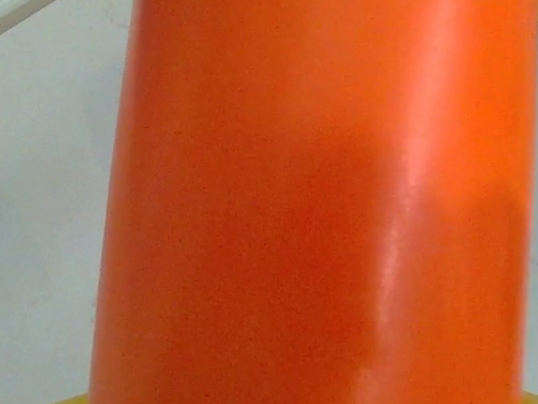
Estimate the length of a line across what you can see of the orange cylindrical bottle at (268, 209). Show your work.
Real size ≈ 5.1 cm
Opposite edges: (109, 202), (527, 222)
Size in pixels = √((527 - 109)² + (222 - 202)²) = 418 px
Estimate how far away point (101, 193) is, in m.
0.345
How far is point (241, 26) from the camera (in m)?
0.057
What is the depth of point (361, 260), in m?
0.054
